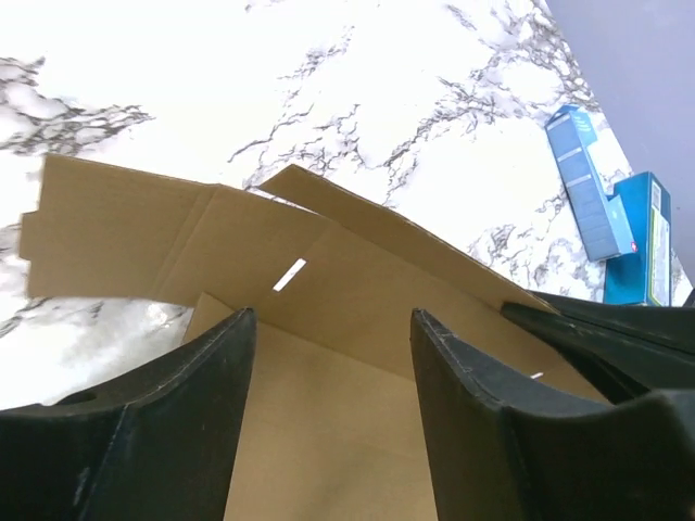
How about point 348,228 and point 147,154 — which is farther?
point 147,154

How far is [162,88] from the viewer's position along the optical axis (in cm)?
24.7

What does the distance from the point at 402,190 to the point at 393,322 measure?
0.13 metres

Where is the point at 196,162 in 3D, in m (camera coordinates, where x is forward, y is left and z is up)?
(0.246, 0.090, 0.060)

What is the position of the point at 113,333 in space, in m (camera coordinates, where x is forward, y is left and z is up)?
(0.202, 0.114, -0.033)

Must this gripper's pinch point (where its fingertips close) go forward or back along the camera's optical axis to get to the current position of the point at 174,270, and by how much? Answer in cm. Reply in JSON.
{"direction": "forward", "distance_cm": 4.2}

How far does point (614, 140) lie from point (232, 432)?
2.025ft

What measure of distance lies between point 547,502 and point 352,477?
0.21m

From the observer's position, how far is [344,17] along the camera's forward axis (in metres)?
0.34

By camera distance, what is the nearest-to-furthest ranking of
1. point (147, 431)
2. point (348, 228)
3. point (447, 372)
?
point (147, 431) → point (447, 372) → point (348, 228)

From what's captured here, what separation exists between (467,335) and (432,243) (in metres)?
0.09

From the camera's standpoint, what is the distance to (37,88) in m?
0.21

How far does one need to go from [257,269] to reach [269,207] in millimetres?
42

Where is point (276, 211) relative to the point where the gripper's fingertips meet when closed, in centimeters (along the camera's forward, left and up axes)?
(1.8, 2.3, 4.0)

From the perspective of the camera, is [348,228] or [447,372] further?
[348,228]

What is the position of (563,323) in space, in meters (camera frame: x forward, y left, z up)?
(0.170, -0.085, -0.023)

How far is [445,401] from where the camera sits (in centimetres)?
9.9

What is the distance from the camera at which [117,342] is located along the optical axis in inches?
7.96

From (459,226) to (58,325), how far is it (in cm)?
28.2

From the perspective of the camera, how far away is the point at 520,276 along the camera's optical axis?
0.38 meters

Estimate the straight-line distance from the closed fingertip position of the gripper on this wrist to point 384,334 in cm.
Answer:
9.7

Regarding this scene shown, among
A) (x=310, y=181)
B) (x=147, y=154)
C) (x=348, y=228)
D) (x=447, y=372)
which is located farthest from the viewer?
(x=147, y=154)

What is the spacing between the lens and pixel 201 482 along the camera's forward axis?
0.317 ft

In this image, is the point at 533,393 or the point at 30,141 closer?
the point at 533,393

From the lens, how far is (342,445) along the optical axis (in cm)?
24.6

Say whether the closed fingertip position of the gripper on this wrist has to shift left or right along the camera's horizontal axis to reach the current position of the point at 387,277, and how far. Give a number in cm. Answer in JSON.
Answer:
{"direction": "right", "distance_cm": 2.4}

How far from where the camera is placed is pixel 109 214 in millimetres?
154
